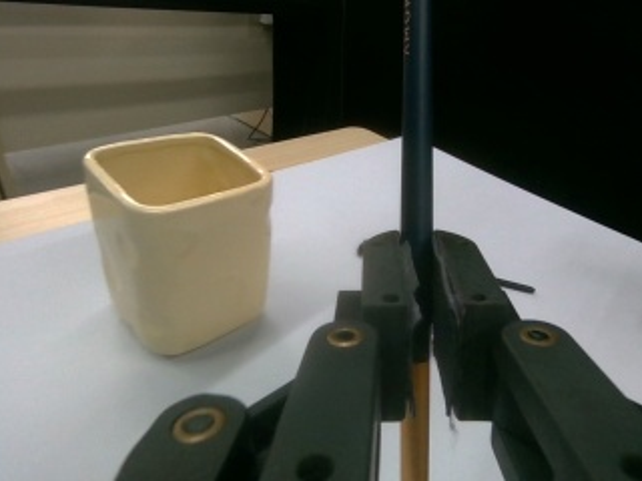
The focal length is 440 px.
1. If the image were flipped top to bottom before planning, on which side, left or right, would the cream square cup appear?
Left.
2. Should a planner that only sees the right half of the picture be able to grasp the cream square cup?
No.
